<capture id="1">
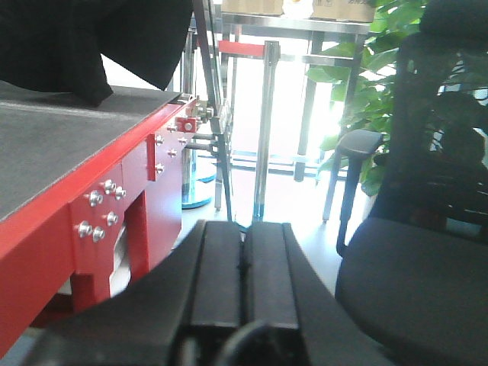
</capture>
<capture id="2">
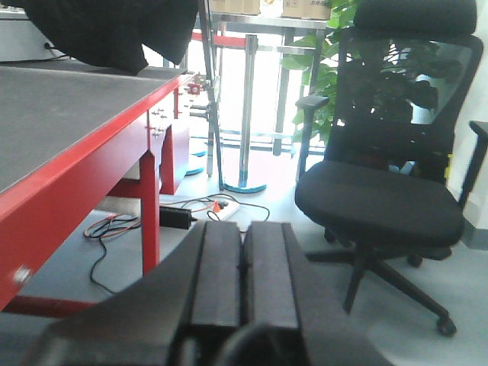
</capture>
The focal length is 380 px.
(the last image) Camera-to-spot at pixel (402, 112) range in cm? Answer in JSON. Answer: {"result_cm": 142.5}
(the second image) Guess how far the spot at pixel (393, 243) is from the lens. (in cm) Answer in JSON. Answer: {"result_cm": 106.1}
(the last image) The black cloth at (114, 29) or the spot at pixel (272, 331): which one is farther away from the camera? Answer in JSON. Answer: {"result": "black cloth at (114, 29)"}
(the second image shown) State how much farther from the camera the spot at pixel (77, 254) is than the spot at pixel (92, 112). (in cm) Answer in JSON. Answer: {"result_cm": 81.7}
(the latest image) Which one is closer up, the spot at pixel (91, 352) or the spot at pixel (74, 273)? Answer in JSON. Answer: {"result": "spot at pixel (91, 352)"}
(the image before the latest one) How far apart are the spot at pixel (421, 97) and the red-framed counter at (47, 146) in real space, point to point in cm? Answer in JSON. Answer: {"result_cm": 91.9}
